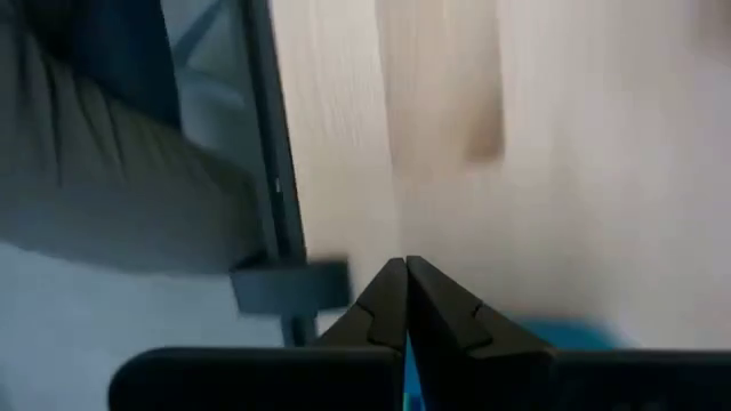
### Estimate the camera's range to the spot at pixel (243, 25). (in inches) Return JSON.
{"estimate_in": 5.9}

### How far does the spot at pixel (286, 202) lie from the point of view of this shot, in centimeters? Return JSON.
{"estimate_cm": 16.8}

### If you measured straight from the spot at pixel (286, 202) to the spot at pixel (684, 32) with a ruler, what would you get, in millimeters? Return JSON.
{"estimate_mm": 164}

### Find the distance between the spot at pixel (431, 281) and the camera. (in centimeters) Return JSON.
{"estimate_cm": 8.5}

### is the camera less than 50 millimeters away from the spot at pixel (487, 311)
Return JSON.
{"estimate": false}

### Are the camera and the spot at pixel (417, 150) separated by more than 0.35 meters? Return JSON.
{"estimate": false}

